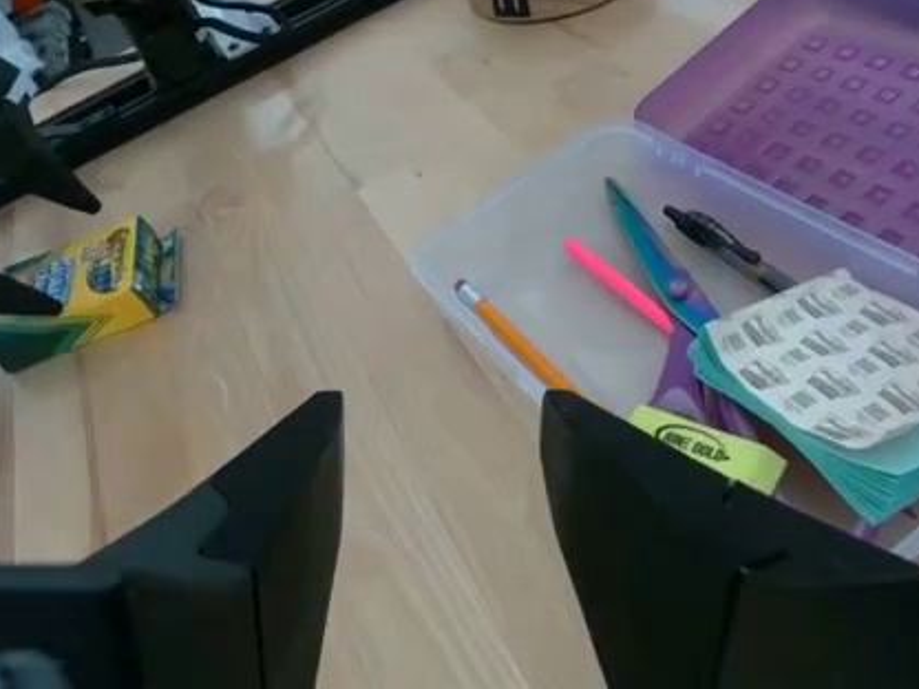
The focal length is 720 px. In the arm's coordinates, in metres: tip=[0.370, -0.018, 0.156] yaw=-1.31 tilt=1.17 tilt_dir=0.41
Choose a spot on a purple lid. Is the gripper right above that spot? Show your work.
Purple lid: at (900, 93)
Going straight down, the gripper lands: below the picture
Gap right in the picture ≈ 0.198 m
Gap up in the picture ≈ 0.241 m
Picture right, in the arm's axes = (cos(yaw), sin(yaw)) = (cos(-1.31), sin(-1.31)) = (0.258, -0.966)
Picture up, in the arm's axes = (-sin(yaw), cos(yaw)) = (0.966, 0.258)
Move = gap right * picture right + gap up * picture up = 0.198 * (0.258, -0.966) + 0.241 * (0.966, 0.258) = (0.284, -0.129) m
Goal = tip + move = (0.370, -0.018) + (0.284, -0.129) = (0.654, -0.147) m
Length of the move = sqrt(0.284^2 + (-0.129)^2) = 0.312 m
Lined up (within 0.02 m)? 0.312 >= 0.02, so no
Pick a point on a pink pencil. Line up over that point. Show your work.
Pink pencil: at (613, 274)
Going straight down, the gripper lands: below the picture
Gap right in the picture ≈ 0.047 m
Gap up in the picture ≈ 0.168 m
Picture right, in the arm's axes = (cos(yaw), sin(yaw)) = (cos(-1.31), sin(-1.31)) = (0.258, -0.966)
Picture up, in the arm's axes = (-sin(yaw), cos(yaw)) = (0.966, 0.258)
Move = gap right * picture right + gap up * picture up = 0.047 * (0.258, -0.966) + 0.168 * (0.966, 0.258) = (0.174, -0.002) m
Goal = tip + move = (0.370, -0.018) + (0.174, -0.002) = (0.544, -0.020) m
Length of the move = sqrt(0.174^2 + (-0.002)^2) = 0.174 m
Lined up to begin with (within 0.02 m)? 0.174 >= 0.02, so no
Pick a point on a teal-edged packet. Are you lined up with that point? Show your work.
Teal-edged packet: at (844, 367)
Going straight down, the gripper lands: below the picture
Gap right in the picture ≈ 0.106 m
Gap up in the picture ≈ 0.086 m
Picture right, in the arm's axes = (cos(yaw), sin(yaw)) = (cos(-1.31), sin(-1.31)) = (0.258, -0.966)
Picture up, in the arm's axes = (-sin(yaw), cos(yaw)) = (0.966, 0.258)
Move = gap right * picture right + gap up * picture up = 0.106 * (0.258, -0.966) + 0.086 * (0.966, 0.258) = (0.110, -0.080) m
Goal = tip + move = (0.370, -0.018) + (0.110, -0.080) = (0.480, -0.098) m
Length of the move = sqrt(0.110^2 + (-0.080)^2) = 0.136 m
Lined up (within 0.02 m)? 0.136 >= 0.02, so no
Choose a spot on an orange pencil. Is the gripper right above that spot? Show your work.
Orange pencil: at (513, 336)
Going straight down, the gripper lands: below the picture
Gap right in the picture ≈ -0.001 m
Gap up in the picture ≈ 0.147 m
Picture right, in the arm's axes = (cos(yaw), sin(yaw)) = (cos(-1.31), sin(-1.31)) = (0.258, -0.966)
Picture up, in the arm's axes = (-sin(yaw), cos(yaw)) = (0.966, 0.258)
Move = gap right * picture right + gap up * picture up = -0.001 * (0.258, -0.966) + 0.147 * (0.966, 0.258) = (0.142, 0.039) m
Goal = tip + move = (0.370, -0.018) + (0.142, 0.039) = (0.512, 0.021) m
Length of the move = sqrt(0.142^2 + 0.039^2) = 0.147 m
Lined up (within 0.02 m)? 0.147 >= 0.02, so no
